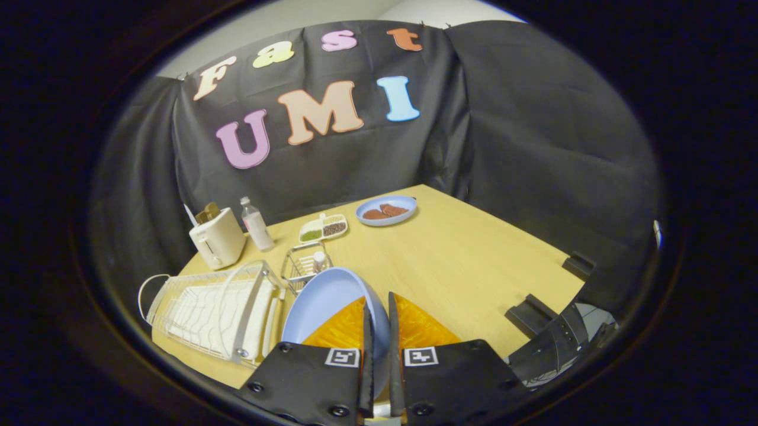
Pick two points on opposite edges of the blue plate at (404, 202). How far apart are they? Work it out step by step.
True size ≈ 19.8 cm
Edge pixels: (357, 216), (416, 204)
Size in pixels = sqrt((416 - 357)^2 + (216 - 204)^2) = 60 px
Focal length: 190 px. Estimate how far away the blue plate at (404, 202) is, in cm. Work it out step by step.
Depth = focal length * true size / size in pixels = 190 * 19.8 / 60 = 62.7 cm
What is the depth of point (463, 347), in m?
0.06
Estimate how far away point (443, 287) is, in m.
0.31
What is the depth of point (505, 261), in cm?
33.4
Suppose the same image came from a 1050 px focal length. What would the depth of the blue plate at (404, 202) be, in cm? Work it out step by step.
Depth = focal length * true size / size in pixels = 1050 * 19.8 / 60 = 346.5 cm
